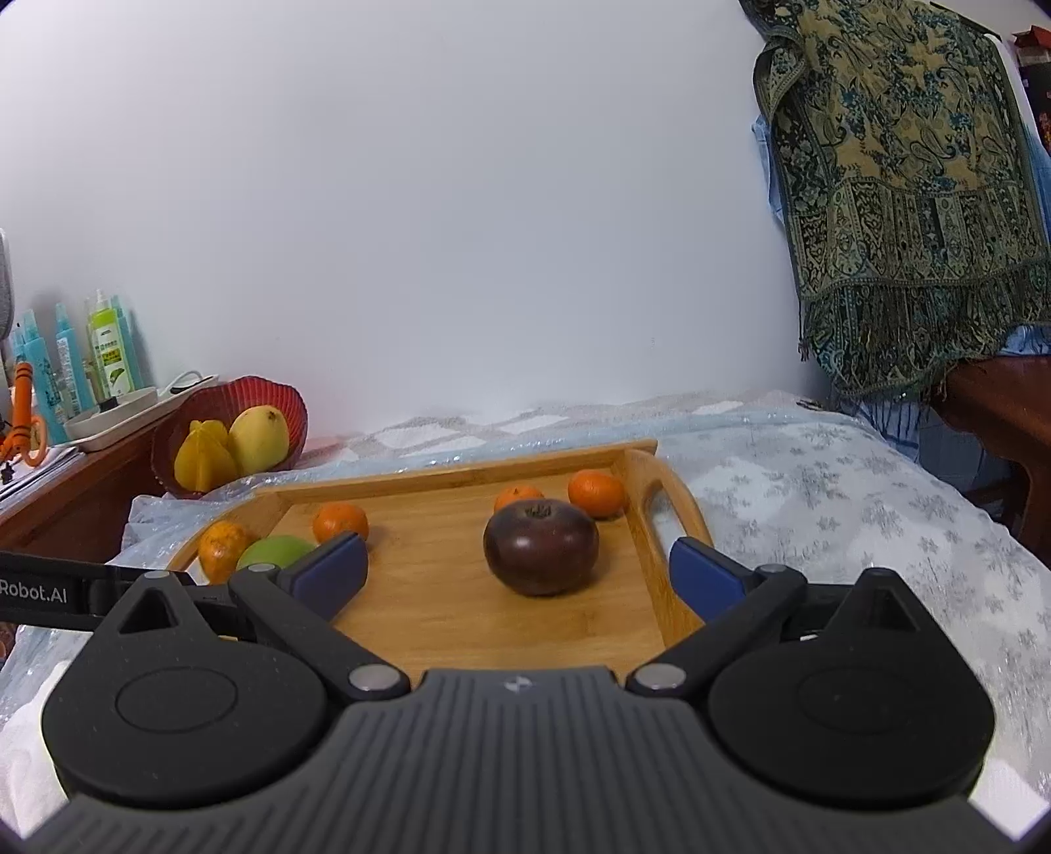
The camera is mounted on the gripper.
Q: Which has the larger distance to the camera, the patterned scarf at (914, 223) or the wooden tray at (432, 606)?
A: The farther one is the patterned scarf.
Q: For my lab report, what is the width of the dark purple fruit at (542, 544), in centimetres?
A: 6.4 centimetres, roughly.
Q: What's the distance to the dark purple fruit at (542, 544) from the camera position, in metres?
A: Somewhere near 0.253 metres.
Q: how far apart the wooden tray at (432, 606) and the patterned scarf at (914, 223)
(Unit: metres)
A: Approximately 0.743 metres.
